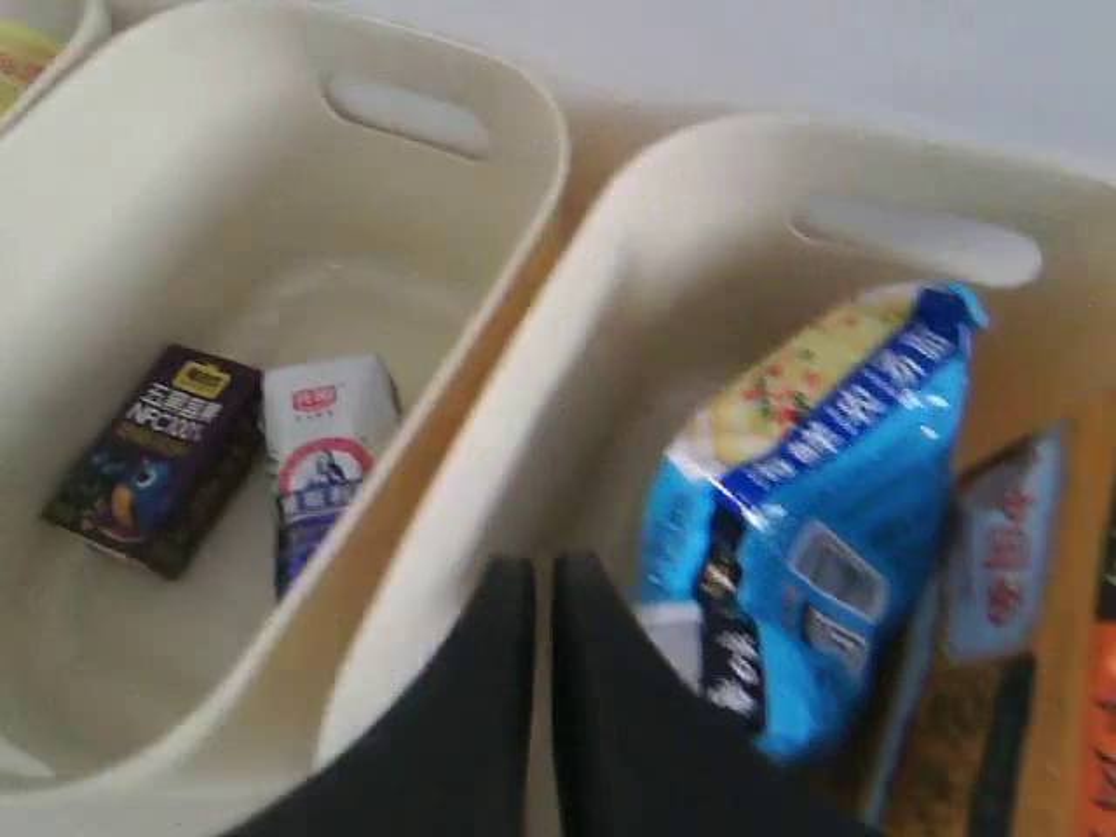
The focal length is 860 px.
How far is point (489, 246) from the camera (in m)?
0.361
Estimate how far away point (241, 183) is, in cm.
35.4
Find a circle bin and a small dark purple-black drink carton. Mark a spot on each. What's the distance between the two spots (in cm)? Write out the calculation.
Circle bin: at (262, 183), depth ≈ 35.9 cm
Small dark purple-black drink carton: at (157, 478), depth ≈ 33.9 cm
Gap in the image plane ≈ 12.5 cm
Depth gap = 35.9 - 33.9 = 2.0 cm
Straight-line distance = √(gap in the image plane² + depth gap²) = √(12.5² + 2.0²) = 12.7 cm
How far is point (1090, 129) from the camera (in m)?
0.227
